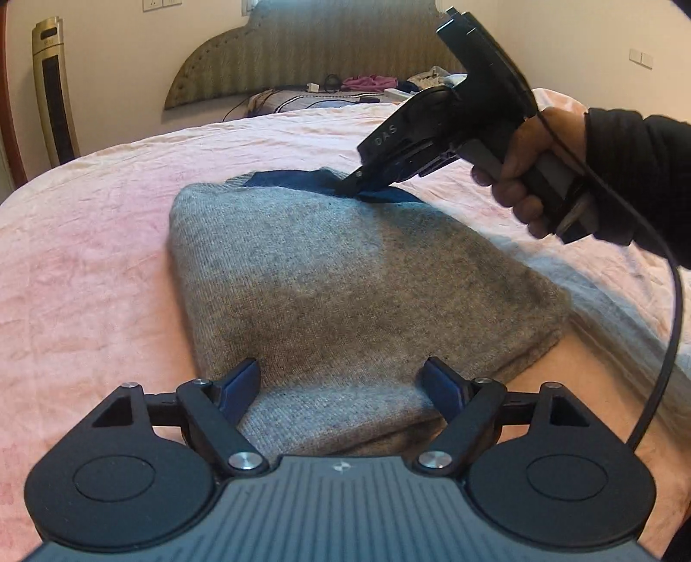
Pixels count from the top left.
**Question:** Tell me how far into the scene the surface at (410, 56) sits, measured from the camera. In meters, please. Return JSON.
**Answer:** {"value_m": 1.477}

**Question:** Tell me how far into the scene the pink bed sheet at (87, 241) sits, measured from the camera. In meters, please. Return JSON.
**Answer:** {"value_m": 0.245}

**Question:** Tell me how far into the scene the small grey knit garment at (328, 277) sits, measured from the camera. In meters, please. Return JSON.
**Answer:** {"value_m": 0.162}

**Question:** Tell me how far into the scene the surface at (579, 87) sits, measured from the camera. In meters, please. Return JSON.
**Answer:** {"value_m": 1.367}

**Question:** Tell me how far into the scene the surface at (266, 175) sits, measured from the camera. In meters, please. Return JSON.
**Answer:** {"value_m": 0.295}

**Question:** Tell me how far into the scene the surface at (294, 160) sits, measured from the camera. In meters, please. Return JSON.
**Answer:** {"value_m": 0.403}

